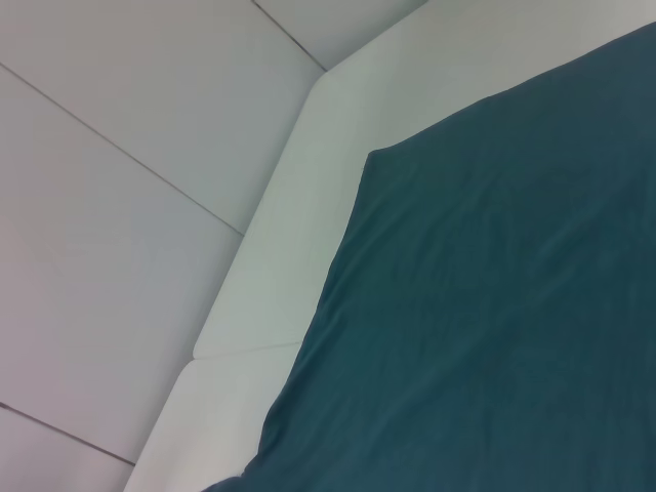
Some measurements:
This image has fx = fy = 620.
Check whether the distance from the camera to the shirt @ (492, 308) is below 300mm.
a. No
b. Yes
a
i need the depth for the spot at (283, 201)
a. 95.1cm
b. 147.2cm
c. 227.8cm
a
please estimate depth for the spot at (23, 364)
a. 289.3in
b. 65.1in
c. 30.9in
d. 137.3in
c
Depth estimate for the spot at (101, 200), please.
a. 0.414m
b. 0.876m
b
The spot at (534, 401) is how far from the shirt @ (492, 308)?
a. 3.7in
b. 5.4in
a
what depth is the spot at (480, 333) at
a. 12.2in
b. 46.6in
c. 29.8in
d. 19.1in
d
